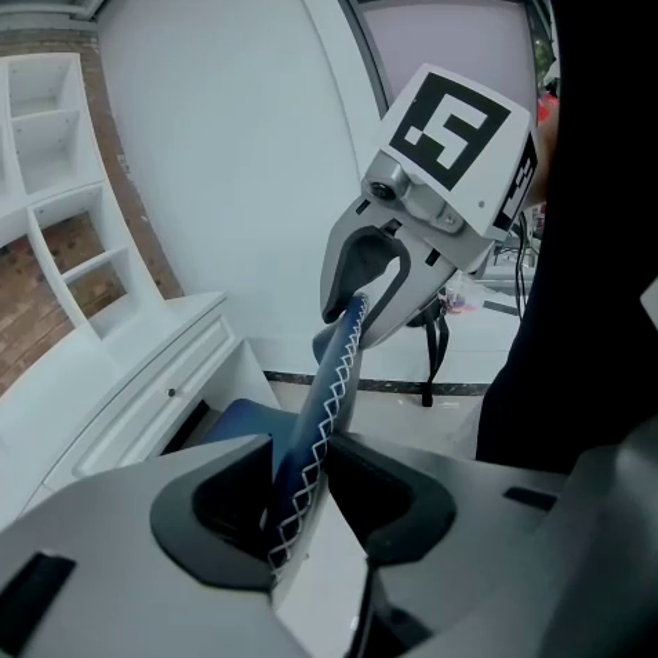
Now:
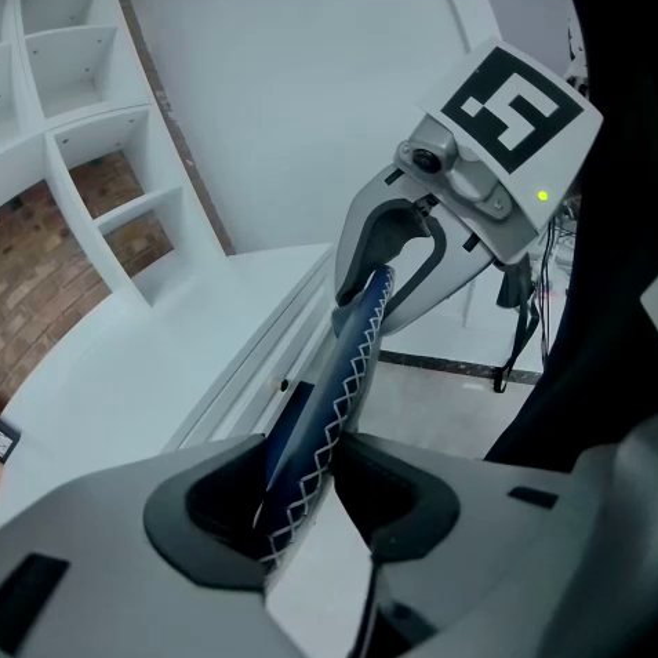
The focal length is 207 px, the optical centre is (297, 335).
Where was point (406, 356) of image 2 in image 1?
hidden
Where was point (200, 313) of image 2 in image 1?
[128, 344]
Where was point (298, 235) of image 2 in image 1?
[230, 279]
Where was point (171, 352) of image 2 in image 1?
[105, 369]
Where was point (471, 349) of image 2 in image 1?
[393, 368]
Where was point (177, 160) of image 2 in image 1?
[124, 226]
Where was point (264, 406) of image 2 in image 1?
[158, 410]
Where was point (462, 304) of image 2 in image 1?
hidden
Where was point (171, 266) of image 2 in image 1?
[123, 308]
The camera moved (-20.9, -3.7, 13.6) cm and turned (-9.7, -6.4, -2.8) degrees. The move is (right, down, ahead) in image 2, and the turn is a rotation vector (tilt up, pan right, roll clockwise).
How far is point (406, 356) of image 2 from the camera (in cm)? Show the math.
In image 1: hidden, so can't triangulate
Estimated depth ≈ 96.1 cm
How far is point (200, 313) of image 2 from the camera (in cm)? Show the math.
In image 1: (128, 344)
Lens distortion: too large to triangulate
Estimated depth ≈ 36.4 cm
